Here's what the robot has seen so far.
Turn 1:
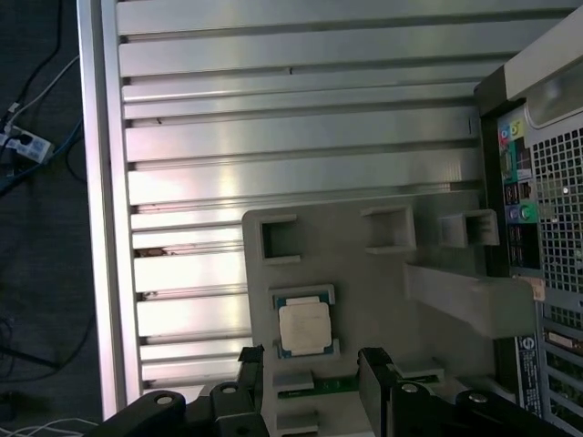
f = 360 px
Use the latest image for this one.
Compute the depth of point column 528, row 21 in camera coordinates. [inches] I'd estimate 13.3in.
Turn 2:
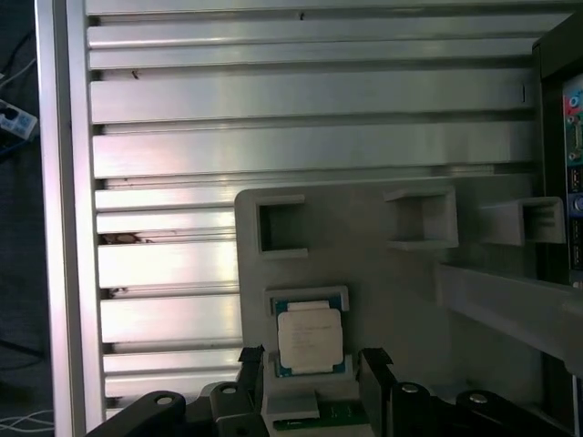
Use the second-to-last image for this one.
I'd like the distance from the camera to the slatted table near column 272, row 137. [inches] About 13.1in.
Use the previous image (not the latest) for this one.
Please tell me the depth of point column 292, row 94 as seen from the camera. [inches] I'd say 13.1in.
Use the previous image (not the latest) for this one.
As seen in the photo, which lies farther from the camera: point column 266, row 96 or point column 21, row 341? Point column 21, row 341 is the farther one.
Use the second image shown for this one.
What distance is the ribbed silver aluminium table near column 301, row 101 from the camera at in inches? I'd say 10.4in.
